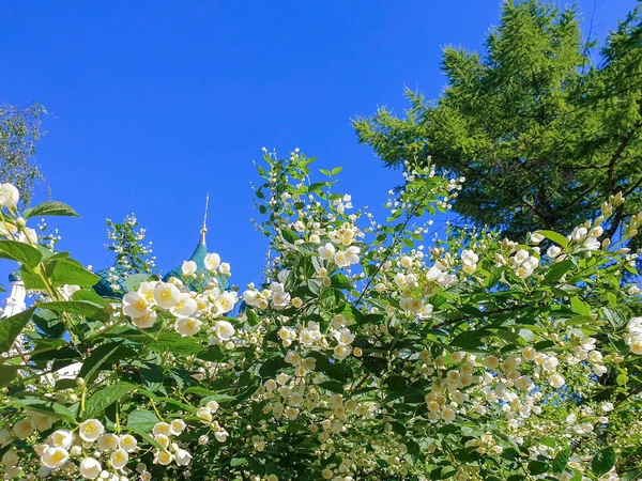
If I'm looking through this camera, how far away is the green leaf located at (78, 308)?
Estimated at 691 mm.
